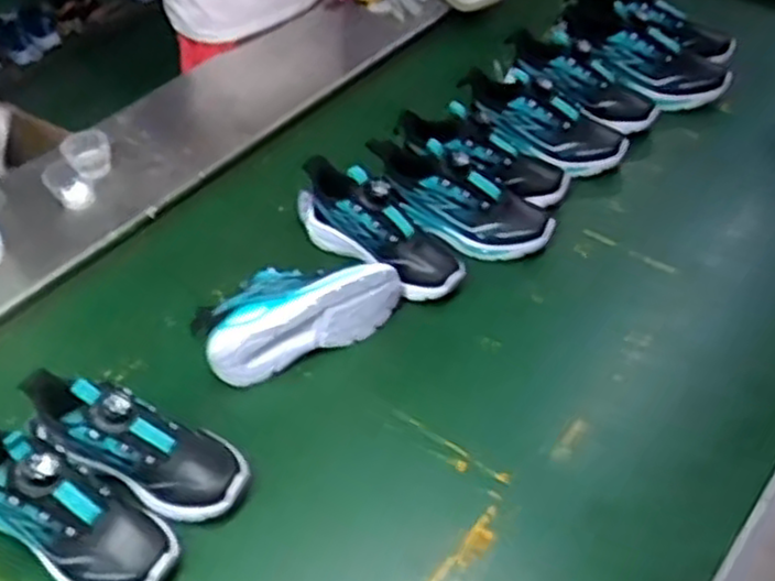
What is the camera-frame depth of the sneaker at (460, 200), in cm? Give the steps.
Edges: (366, 144), (546, 244)
Actual size across the line of sight ≈ 26.6 cm
Size in pixels = √((546 - 366)² + (244 - 144)²) = 206 px
Focal length ≈ 810 px
Depth = focal length × actual size / size in pixels = 810 × 26.6 / 206 = 104.6 cm
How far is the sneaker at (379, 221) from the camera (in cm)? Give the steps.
Edges: (300, 190), (460, 282)
Actual size across the line of sight ≈ 23.2 cm
Size in pixels = √((460 - 300)² + (282 - 190)²) = 185 px
Depth = focal length × actual size / size in pixels = 810 × 23.2 / 185 = 101.6 cm
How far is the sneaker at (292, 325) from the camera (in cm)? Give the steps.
Edges: (205, 349), (395, 270)
Actual size across the line of sight ≈ 24.0 cm
Size in pixels = √((395 - 205)² + (349 - 270)²) = 206 px
Depth = focal length × actual size / size in pixels = 810 × 24.0 / 206 = 94.4 cm
